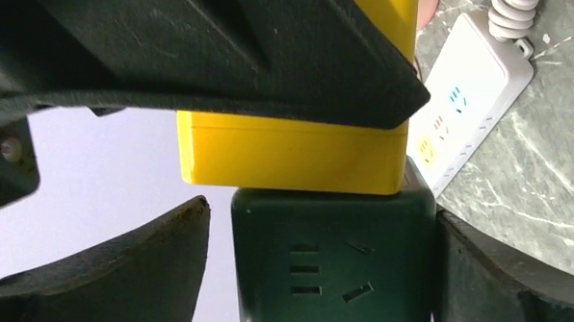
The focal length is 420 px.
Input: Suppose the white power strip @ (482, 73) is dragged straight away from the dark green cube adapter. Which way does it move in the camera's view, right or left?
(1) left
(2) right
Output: 2
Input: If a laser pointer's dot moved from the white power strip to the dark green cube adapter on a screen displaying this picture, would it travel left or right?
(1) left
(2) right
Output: 1
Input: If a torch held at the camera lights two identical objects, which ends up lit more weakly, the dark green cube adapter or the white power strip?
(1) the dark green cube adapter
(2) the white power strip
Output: 2
